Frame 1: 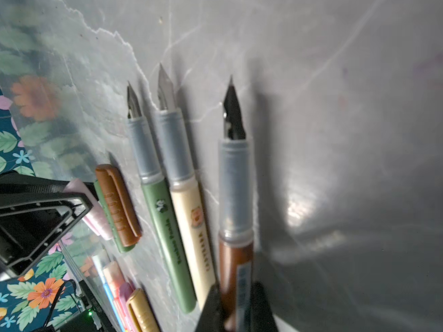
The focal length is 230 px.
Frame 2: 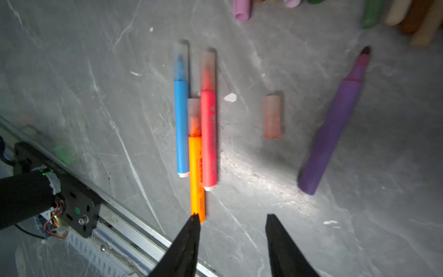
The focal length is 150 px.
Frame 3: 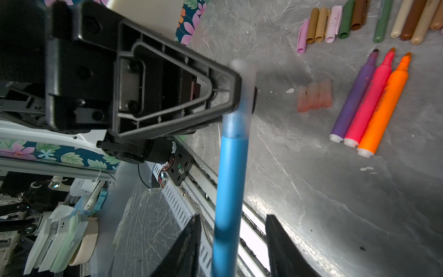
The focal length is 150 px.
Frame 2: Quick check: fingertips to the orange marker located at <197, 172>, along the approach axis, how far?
Roughly 7.1 centimetres ahead of the tips.
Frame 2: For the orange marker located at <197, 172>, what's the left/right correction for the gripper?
Something like 3.5 centimetres to the left.
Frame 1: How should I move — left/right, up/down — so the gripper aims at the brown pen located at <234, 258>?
Move 0.2 centimetres to the right and 3.0 centimetres up.
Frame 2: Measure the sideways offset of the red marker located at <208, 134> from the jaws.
That's 2.1 centimetres to the left.
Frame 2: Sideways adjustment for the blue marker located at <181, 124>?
It comes to 5.1 centimetres to the left.
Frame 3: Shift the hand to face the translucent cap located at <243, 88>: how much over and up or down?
Slide 0.8 centimetres to the right and 7.1 centimetres up.
